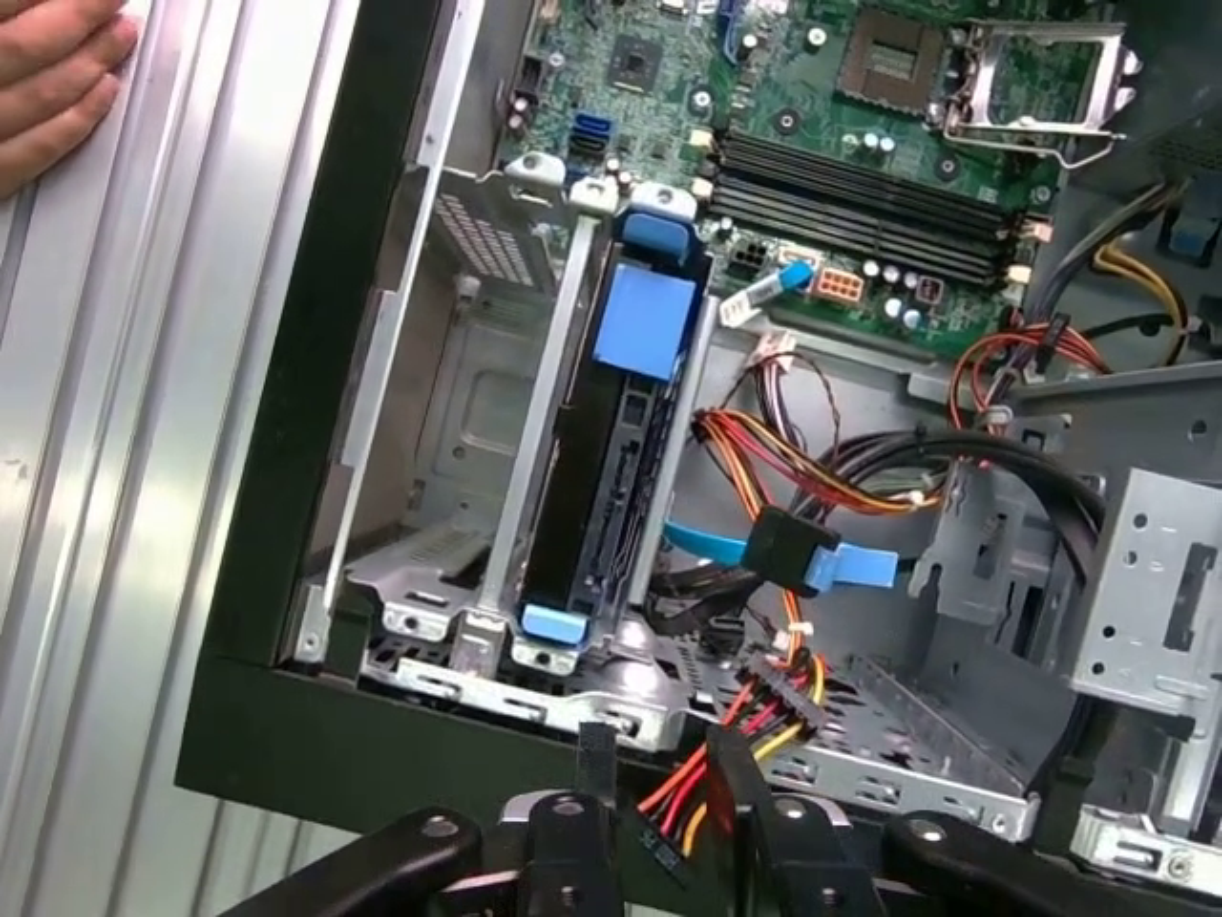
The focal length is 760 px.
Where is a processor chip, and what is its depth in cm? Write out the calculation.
Position in the image: (892, 58)
Opposite edges: (849, 48), (936, 75)
Size in pixels = sqrt((936 - 849)^2 + (75 - 48)^2) = 91 px
True size ≈ 4.1 cm
Depth = focal length * true size / size in pixels = 760 * 4.1 / 91 = 34.2 cm
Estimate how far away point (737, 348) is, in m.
0.35
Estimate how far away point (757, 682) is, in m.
0.19
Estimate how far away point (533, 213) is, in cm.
22.1
